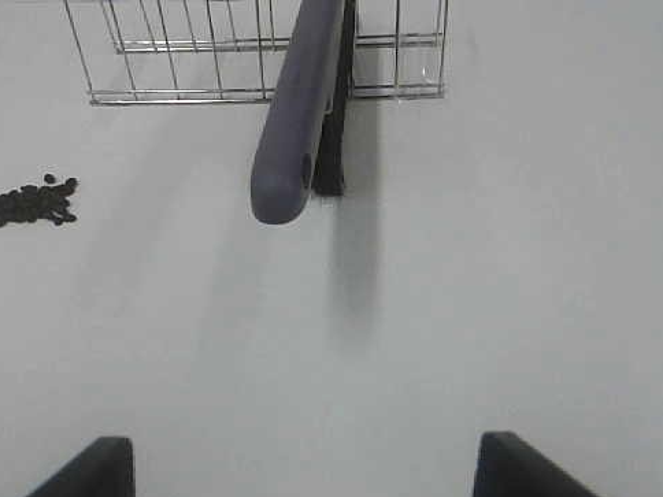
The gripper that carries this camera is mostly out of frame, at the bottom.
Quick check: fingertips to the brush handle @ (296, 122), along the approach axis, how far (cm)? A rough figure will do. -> 25
